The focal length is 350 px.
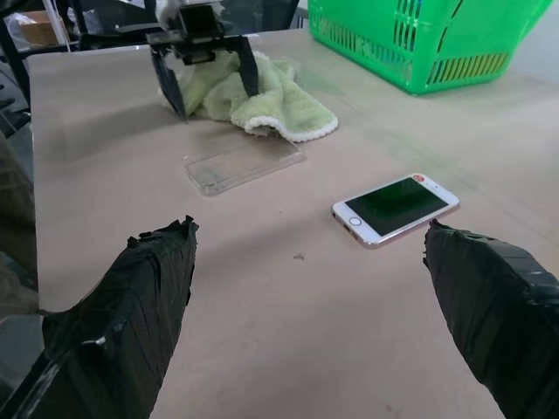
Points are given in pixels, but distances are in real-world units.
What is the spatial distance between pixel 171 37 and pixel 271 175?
0.601 feet

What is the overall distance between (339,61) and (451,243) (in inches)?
23.74

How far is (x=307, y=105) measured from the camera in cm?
44.4

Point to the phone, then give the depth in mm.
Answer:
(395, 208), 297 mm

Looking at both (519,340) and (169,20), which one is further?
(169,20)

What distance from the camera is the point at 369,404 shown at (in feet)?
0.588

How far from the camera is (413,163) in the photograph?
0.361 meters

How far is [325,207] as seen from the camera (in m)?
0.302

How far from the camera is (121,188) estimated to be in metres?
0.318

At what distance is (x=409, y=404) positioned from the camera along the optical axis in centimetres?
17.9

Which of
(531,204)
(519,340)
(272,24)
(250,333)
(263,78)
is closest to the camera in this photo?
(519,340)

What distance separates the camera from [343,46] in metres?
0.611

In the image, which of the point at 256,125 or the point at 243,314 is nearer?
the point at 243,314

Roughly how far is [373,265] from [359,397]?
9.6 centimetres

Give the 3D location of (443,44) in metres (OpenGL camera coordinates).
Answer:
(0.227, 0.223, -0.460)

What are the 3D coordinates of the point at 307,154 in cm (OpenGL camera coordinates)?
(3.4, 5.8, -36.6)

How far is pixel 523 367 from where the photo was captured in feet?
0.202
